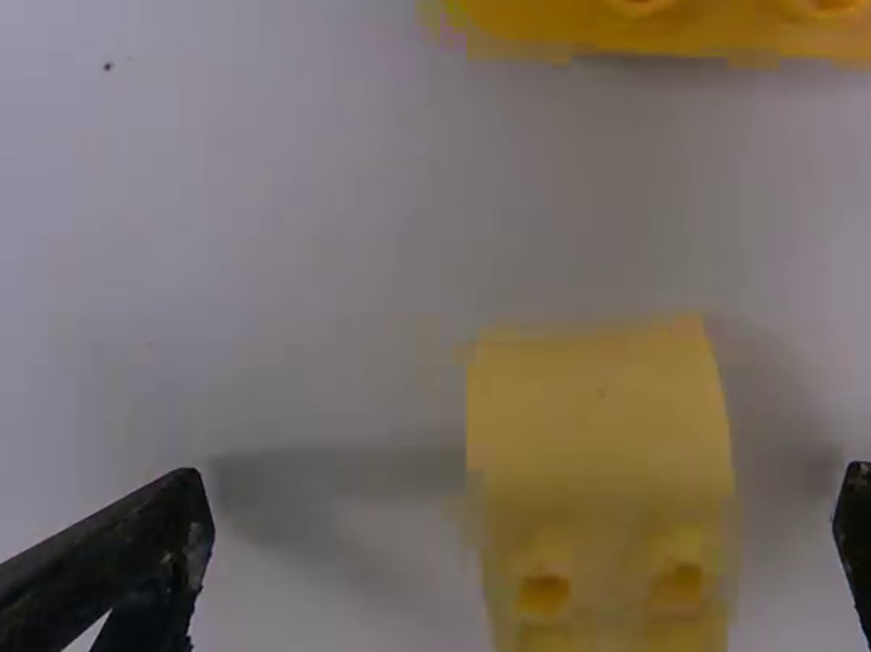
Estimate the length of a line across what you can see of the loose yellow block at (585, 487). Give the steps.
Real span ≈ 3.1 cm
Opposite edges: (469, 492), (735, 482)
Span in the image = √((735 − 469)² + (492 − 482)²) = 266 px
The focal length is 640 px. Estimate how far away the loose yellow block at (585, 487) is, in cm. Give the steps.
Depth = focal length × real span / span in the image = 640 × 3.1 / 266 = 7.5 cm
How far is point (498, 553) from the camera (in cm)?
7.5
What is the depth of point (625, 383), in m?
0.076
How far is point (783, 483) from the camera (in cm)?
9.9
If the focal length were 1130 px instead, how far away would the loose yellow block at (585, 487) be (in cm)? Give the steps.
Depth = focal length × real span / span in the image = 1130 × 3.1 / 266 = 13.2 cm
